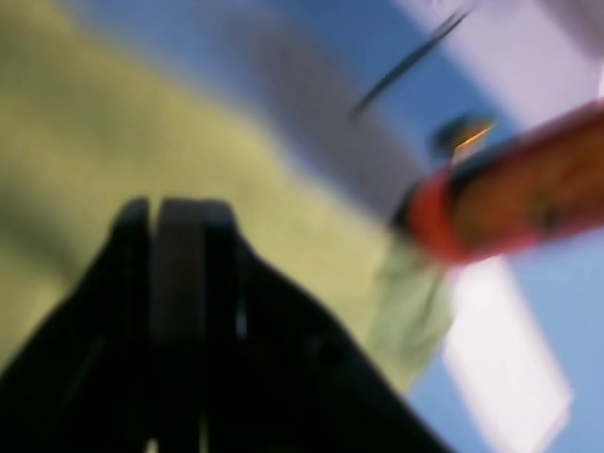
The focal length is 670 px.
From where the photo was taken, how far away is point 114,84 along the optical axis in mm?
305

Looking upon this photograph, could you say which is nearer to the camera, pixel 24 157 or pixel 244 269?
pixel 244 269

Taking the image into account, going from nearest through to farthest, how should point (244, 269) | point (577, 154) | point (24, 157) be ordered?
point (244, 269), point (24, 157), point (577, 154)

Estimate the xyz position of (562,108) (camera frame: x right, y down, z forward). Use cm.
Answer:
(19.4, -8.8, 55.9)

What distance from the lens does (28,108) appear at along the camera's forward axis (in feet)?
0.897

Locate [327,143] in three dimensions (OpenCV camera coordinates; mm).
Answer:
(12, -46, 386)

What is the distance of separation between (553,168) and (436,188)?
0.236ft

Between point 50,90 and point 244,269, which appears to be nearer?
point 244,269

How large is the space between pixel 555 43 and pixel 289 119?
0.302m

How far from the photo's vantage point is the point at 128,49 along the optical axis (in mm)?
316

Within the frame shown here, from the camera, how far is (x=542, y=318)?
1.558 ft

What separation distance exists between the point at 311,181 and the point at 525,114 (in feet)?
0.736

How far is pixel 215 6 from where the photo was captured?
35.9cm

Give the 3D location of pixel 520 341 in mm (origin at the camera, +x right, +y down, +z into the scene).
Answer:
(137, 76, 452)

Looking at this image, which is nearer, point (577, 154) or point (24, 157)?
point (24, 157)

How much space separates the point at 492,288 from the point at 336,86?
16.5 centimetres

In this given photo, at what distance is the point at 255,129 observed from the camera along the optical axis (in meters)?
0.355

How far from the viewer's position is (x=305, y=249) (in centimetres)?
35.4

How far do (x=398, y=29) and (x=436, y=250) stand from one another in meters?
0.152

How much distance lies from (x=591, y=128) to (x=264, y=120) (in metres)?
0.153

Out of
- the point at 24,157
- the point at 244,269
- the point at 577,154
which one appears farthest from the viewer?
the point at 577,154

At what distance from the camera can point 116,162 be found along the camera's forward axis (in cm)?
29.5

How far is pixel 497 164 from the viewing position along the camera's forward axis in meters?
0.373
